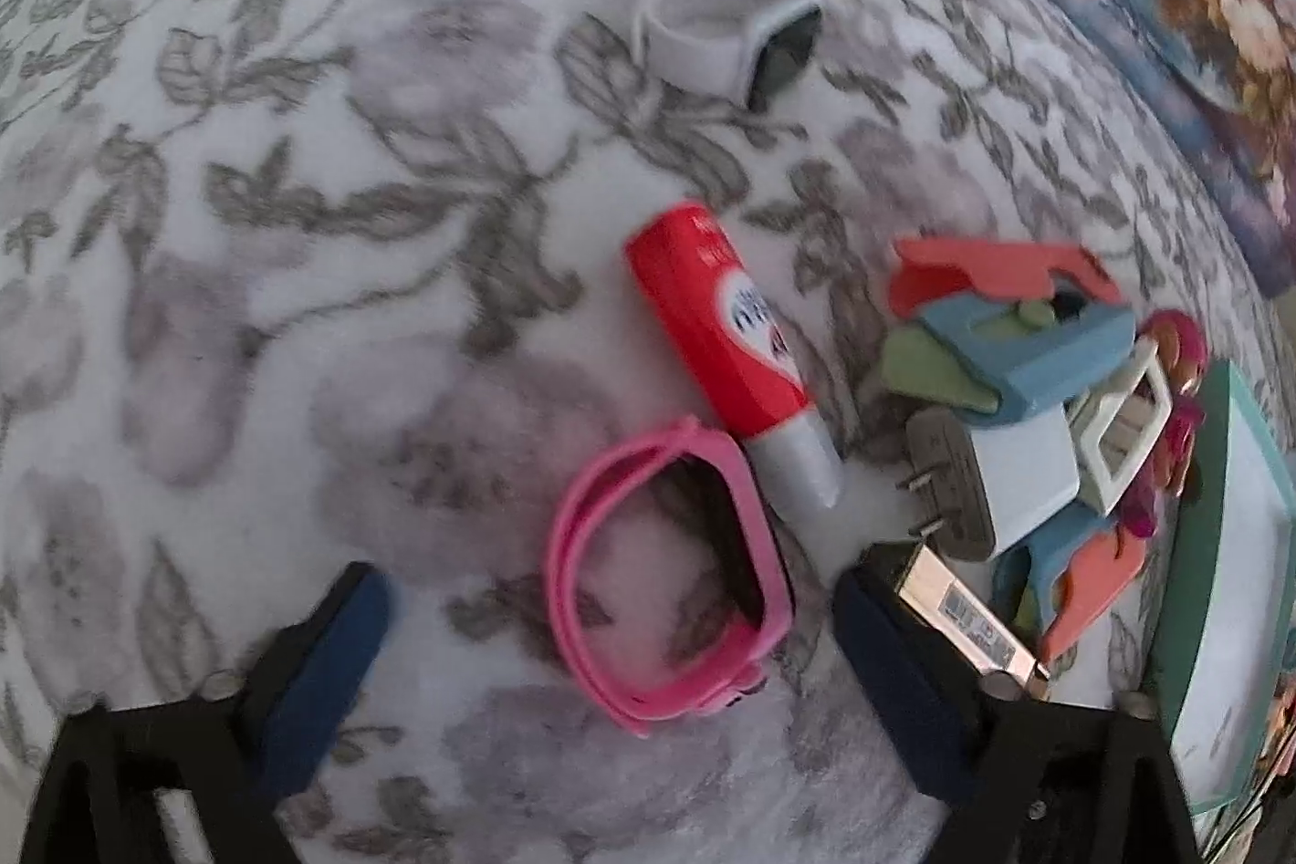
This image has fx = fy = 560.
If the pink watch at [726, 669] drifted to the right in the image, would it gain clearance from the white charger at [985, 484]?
no
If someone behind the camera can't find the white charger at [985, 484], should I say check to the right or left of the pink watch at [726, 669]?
right
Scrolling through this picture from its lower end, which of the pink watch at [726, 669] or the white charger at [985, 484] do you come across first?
the pink watch
